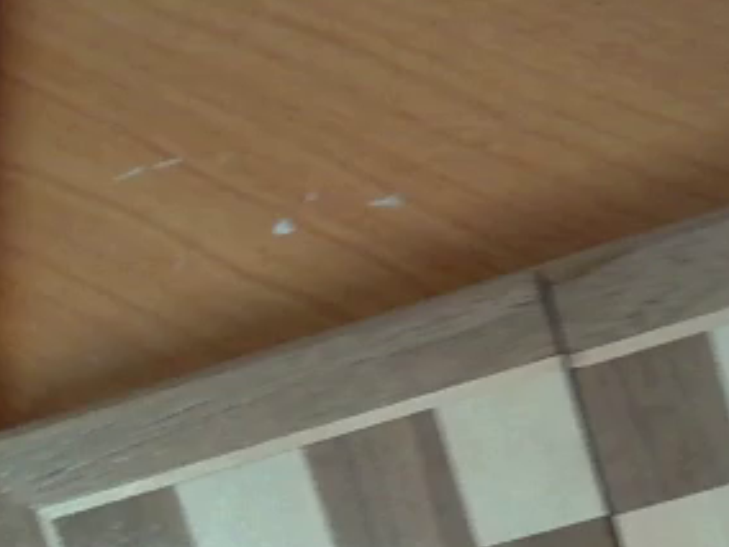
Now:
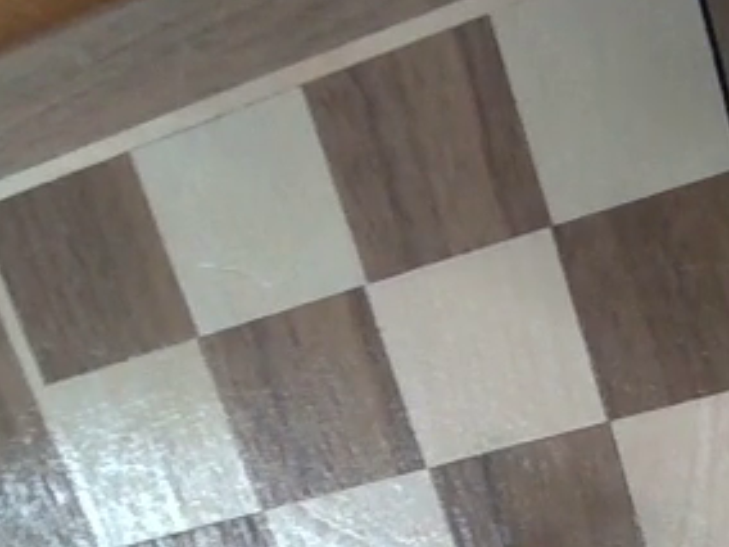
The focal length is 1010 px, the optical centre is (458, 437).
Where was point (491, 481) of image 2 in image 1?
out of view
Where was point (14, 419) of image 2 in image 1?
out of view
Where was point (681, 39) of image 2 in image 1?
[565, 431]
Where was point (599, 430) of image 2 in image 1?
out of view
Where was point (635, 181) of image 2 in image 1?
[535, 521]
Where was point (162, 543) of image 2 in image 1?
out of view
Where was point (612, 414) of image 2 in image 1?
out of view
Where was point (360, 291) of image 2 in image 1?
out of view
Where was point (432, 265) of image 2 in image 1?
out of view
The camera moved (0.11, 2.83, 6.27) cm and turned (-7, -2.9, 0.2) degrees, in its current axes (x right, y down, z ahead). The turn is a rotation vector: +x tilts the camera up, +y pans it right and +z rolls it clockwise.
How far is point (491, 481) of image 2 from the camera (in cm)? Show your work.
Match in image 1: out of view, so can't triangulate
Depth ≈ 16.0 cm
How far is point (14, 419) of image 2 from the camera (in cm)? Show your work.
Match in image 1: out of view, so can't triangulate
Depth ≈ 17.4 cm
